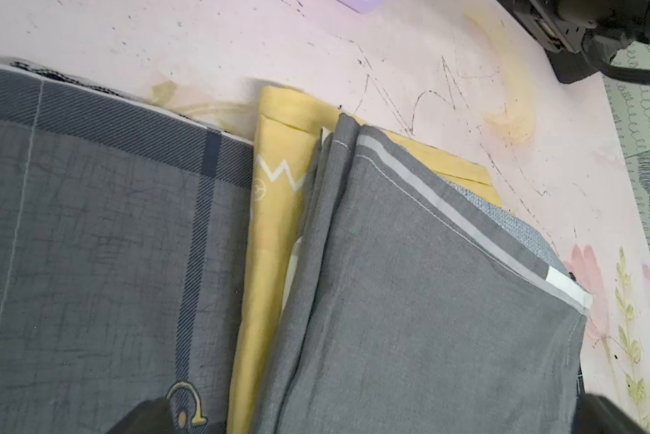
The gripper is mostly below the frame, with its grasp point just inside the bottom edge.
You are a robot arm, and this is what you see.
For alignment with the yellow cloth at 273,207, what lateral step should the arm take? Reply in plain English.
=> 2.0 inches to the left.
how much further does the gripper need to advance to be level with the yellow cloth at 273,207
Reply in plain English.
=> Looks like 4.7 inches.
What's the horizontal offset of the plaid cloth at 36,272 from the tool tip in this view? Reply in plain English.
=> Maybe 4.8 inches to the left.
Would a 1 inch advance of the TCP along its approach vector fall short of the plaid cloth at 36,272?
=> Yes
